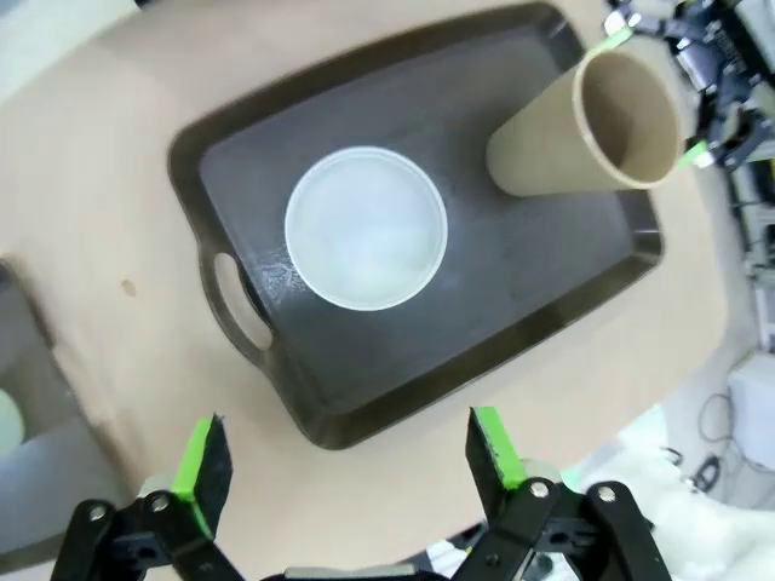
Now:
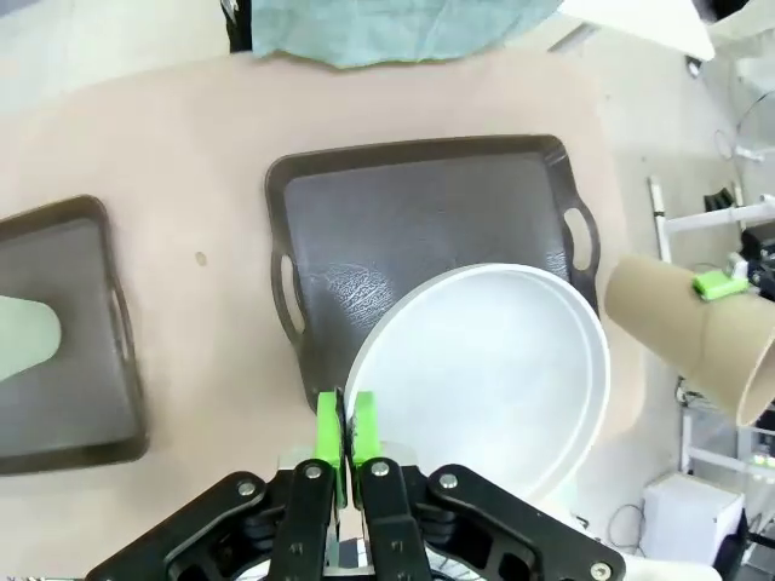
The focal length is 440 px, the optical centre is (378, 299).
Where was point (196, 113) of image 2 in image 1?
[79, 117]
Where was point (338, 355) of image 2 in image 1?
[324, 360]
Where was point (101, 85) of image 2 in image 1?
out of view
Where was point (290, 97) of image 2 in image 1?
[179, 55]
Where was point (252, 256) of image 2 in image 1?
[184, 266]
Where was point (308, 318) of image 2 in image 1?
[274, 326]
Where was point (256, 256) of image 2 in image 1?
[188, 264]
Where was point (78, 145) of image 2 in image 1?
out of view
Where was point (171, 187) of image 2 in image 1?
[74, 214]
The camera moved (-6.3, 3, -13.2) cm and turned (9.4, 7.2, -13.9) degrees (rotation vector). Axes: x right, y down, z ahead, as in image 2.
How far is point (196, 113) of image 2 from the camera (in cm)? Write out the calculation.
Same point in image 1: (79, 117)
Lens distortion: too large to triangulate
Depth ≈ 43.6 cm
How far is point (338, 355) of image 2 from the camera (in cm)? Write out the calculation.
Same point in image 1: (324, 360)
Lens distortion: small
Corrected for the turn = (324, 360) rotated by (-9.4, -7.2, 13.9) degrees = (241, 415)
Parallax in x = 241 - 338 = -97 px
Pixels from centre = 241 - 378 = -137 px
Depth = (focal length · move right - pixels from centre · move ahead) / parallax = (440 · (-6.3) - (-137) · (-13.2)) / (-97) = (-2772 - 1808.4) / (-97) = -4580.4 / (-97) = 47.2 cm
